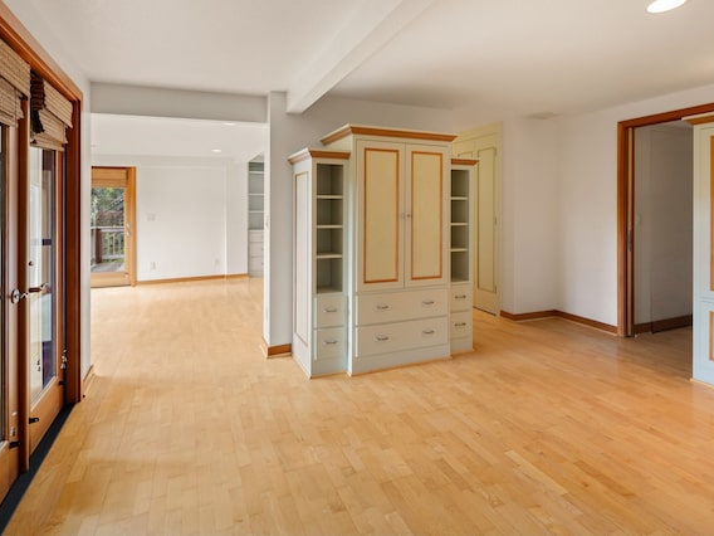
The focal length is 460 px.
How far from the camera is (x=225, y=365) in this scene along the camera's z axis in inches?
157

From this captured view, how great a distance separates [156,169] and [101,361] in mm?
5401

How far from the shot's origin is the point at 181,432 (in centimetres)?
273

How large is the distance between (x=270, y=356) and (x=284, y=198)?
1.47 metres

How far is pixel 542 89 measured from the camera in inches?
169

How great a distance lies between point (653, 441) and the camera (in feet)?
8.74

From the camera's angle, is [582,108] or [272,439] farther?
[582,108]

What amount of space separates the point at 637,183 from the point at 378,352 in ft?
11.3

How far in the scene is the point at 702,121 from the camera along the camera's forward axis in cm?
349

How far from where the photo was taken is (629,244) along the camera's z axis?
5.00 metres

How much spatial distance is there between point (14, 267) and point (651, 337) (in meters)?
5.62

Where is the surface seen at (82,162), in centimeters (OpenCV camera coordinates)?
(-196, -75, 319)

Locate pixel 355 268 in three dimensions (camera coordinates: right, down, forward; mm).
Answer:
(-18, 6, 3755)

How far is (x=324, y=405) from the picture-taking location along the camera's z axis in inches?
124

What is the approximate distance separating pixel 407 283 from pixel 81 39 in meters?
2.91

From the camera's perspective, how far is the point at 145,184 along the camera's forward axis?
27.6 ft

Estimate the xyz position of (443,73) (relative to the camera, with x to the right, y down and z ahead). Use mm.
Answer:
(688, -1558, 3690)

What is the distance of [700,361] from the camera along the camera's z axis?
3.62 metres

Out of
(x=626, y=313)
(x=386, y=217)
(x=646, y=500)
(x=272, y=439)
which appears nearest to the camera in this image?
(x=646, y=500)

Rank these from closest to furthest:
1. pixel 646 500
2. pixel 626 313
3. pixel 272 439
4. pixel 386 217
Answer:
1. pixel 646 500
2. pixel 272 439
3. pixel 386 217
4. pixel 626 313

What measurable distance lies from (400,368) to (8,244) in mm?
2911

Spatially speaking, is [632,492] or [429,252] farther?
[429,252]

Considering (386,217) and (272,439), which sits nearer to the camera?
(272,439)
